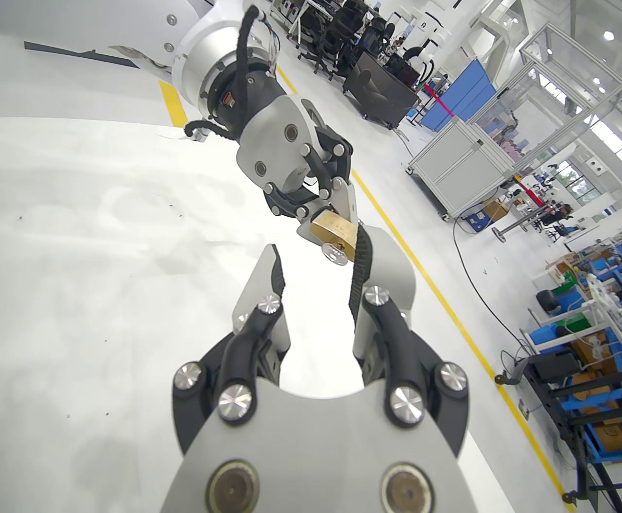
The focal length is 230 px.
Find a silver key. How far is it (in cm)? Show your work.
Location: (335, 252)
Opposite edges: (321, 246), (346, 263)
Size in the image = sqrt((346 - 321)^2 + (263 - 246)^2) = 30 px
Physical size ≈ 2.3 cm
Depth = focal length * physical size / size in the image = 230 * 2.3 / 30 = 17.6 cm
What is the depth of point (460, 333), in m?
1.712
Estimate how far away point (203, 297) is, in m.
0.318
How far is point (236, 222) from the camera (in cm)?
41.7
